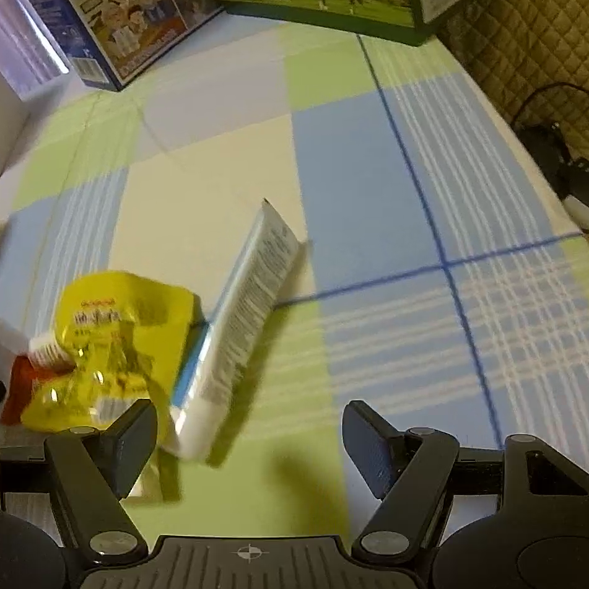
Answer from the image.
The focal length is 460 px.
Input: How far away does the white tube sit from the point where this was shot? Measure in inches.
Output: It's about 8.7 inches away.
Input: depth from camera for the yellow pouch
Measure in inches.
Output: 9.6 inches, roughly.
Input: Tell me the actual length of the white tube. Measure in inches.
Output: It comes to about 5.4 inches.
